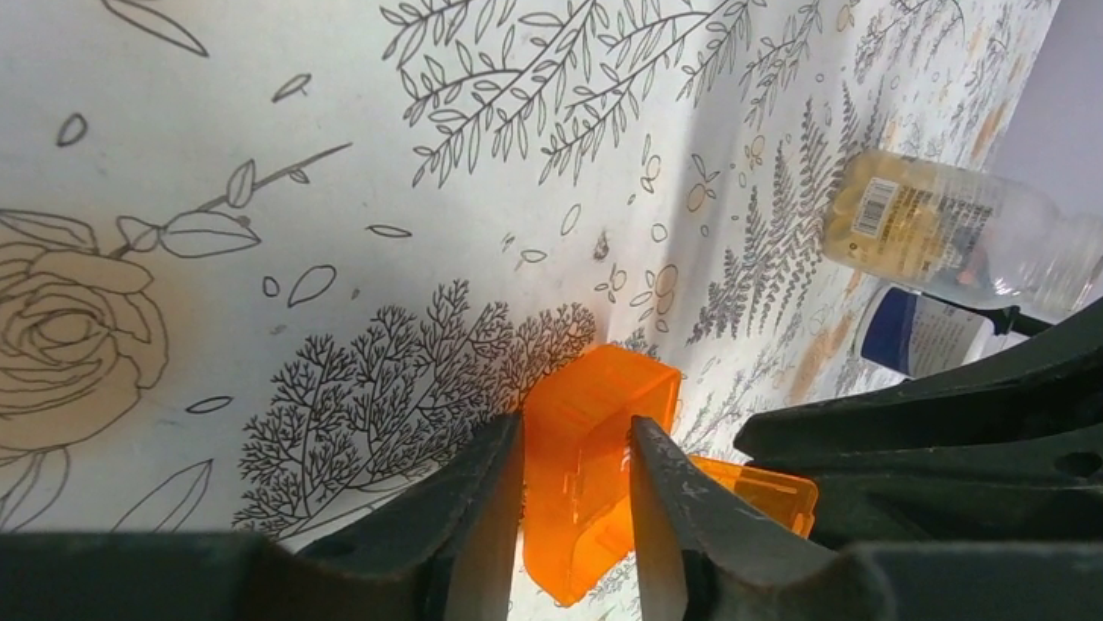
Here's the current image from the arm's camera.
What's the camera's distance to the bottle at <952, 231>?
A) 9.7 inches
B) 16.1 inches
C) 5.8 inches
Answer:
A)
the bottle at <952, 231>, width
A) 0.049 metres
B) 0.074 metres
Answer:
A)
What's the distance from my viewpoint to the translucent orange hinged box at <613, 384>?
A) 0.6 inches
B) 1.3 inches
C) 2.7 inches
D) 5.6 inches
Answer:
D)
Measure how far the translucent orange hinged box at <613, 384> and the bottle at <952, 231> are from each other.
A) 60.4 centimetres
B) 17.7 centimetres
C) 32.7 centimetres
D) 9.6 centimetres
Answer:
B)
